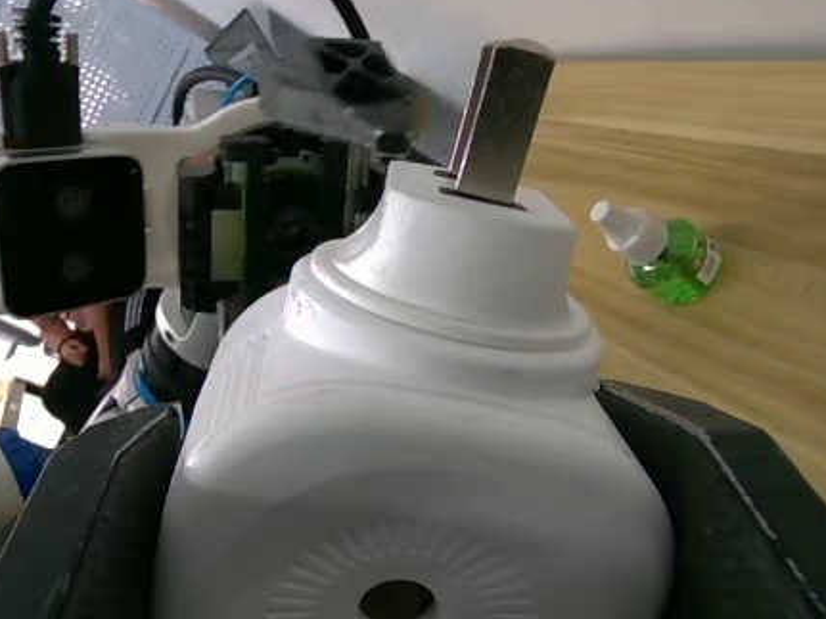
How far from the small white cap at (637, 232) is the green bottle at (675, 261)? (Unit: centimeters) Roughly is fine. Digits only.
3
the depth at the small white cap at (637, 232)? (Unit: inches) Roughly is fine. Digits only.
16
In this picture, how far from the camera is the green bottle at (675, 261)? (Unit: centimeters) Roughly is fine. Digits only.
41
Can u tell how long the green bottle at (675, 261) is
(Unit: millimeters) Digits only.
77
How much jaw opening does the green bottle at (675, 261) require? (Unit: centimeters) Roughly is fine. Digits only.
4
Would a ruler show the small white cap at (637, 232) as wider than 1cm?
yep
